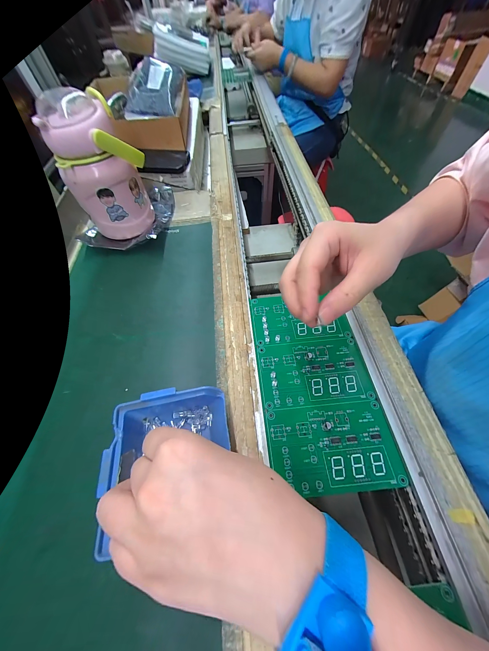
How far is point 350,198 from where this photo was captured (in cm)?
159.1

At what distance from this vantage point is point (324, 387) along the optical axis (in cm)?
25.0

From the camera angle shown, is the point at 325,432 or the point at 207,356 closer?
the point at 325,432

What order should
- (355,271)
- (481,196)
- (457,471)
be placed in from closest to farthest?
(355,271)
(457,471)
(481,196)

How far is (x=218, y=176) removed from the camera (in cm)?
47.9

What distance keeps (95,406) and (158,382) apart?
69 mm

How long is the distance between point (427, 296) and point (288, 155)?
905 millimetres

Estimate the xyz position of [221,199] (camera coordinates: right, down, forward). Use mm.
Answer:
(-45, -249, 435)

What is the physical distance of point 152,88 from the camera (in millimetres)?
558

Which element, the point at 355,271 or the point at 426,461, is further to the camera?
the point at 426,461

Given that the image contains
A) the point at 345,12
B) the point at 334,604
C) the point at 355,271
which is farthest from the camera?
the point at 345,12

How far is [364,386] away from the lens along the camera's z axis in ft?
0.82

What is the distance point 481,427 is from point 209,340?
269mm

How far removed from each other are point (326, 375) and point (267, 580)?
0.19 meters

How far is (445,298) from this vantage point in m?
0.95

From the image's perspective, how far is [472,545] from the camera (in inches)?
6.82

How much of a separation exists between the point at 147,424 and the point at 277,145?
0.69 meters

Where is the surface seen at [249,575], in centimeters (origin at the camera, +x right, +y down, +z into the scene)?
(0.2, 10.9, 9.6)

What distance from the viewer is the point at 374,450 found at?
0.712 feet

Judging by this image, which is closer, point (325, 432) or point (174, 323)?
point (325, 432)

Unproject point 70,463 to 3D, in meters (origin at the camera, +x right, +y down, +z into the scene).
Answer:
(-0.169, 0.134, 0.214)

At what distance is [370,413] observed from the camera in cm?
23.5

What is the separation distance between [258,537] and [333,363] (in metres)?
0.20
